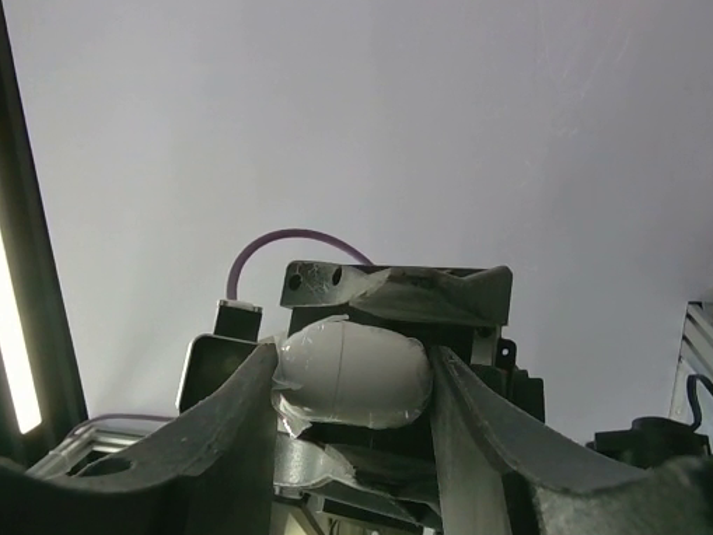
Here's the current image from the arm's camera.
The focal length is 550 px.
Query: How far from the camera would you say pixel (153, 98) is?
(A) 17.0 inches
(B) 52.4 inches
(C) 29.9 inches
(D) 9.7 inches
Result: C
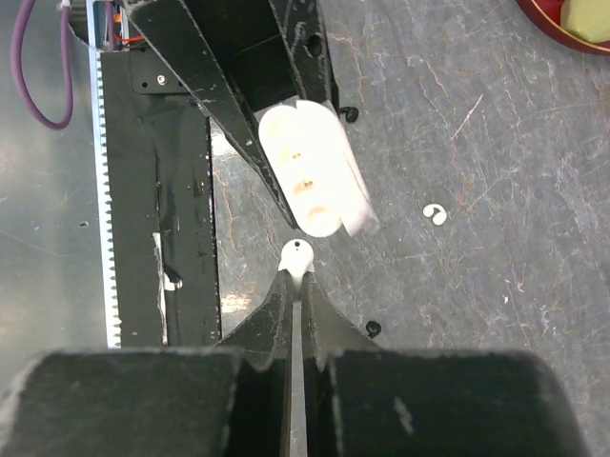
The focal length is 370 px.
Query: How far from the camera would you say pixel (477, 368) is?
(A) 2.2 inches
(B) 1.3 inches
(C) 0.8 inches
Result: B
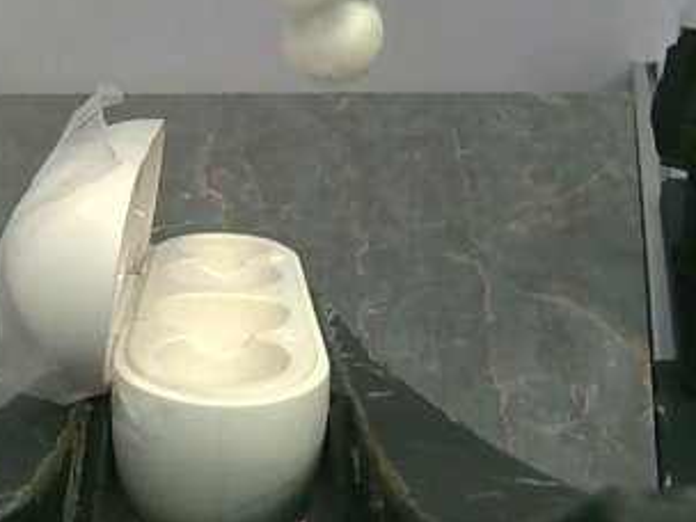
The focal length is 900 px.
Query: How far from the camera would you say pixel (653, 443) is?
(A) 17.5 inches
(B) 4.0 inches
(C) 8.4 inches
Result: A
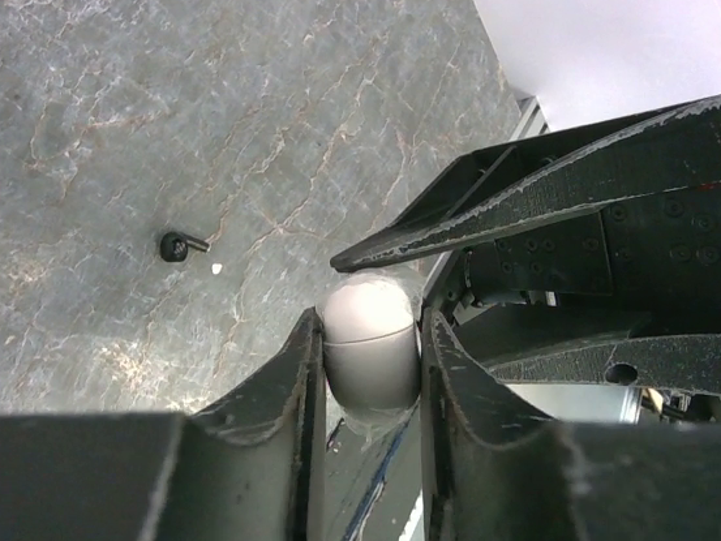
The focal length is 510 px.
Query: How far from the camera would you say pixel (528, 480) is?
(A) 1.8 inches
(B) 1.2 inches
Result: A
